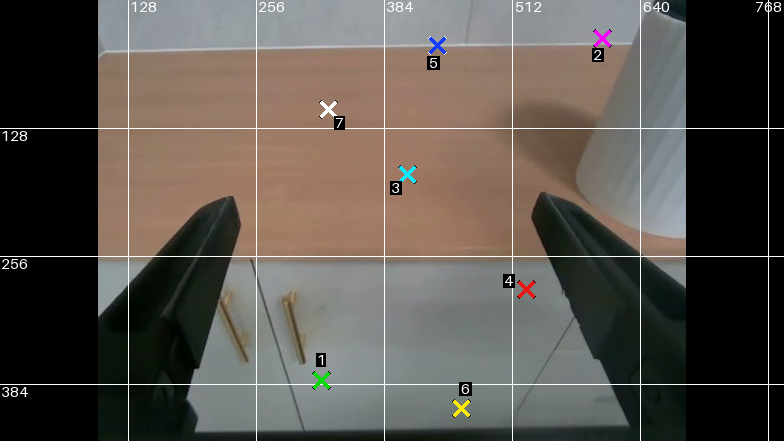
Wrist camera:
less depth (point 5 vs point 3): point 3
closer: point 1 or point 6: point 1
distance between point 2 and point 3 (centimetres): 67.9
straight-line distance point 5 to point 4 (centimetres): 62.5
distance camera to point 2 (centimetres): 91.4
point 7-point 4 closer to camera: point 4
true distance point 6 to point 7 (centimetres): 63.2
